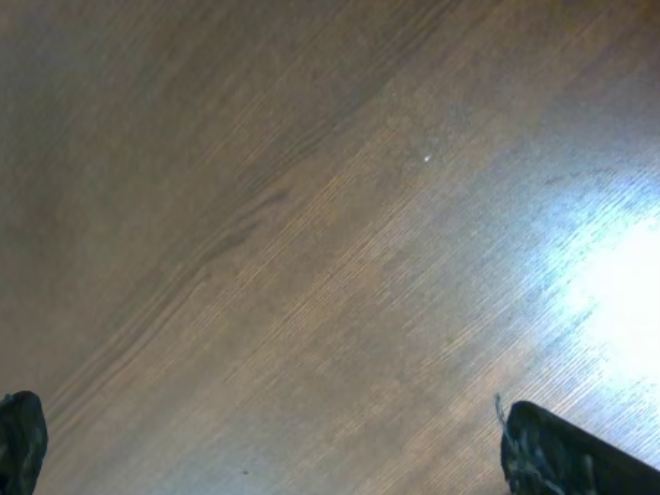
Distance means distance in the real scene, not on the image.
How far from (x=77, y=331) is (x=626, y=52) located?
0.50m

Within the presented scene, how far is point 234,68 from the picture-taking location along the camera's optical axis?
0.38 meters

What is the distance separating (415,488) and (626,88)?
359 mm

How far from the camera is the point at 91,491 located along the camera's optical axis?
43.2cm

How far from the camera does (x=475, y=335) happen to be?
401 millimetres

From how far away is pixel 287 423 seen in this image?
0.42 metres

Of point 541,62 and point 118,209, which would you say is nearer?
point 541,62

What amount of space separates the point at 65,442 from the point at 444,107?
1.480ft

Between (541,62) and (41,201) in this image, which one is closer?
(541,62)

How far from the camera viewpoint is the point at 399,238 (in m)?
0.39

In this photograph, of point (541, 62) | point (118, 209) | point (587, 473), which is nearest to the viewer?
point (587, 473)

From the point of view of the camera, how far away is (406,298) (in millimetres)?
398

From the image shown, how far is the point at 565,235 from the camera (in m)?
0.39

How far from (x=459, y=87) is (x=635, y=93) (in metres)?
0.12

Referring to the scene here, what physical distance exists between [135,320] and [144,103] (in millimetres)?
189

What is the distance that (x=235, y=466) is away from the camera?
0.42 meters

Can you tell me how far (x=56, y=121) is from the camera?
388mm

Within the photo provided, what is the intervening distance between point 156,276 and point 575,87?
36.4 centimetres

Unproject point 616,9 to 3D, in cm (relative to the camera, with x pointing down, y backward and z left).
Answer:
(-17.2, -36.6, -20.5)

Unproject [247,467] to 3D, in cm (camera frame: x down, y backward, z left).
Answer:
(19.9, -42.3, 7.5)

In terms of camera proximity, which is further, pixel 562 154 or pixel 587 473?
pixel 562 154

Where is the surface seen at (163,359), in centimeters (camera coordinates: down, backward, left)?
(10.0, -41.2, 14.9)

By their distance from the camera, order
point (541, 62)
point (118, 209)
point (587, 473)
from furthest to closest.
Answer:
point (118, 209) > point (541, 62) > point (587, 473)
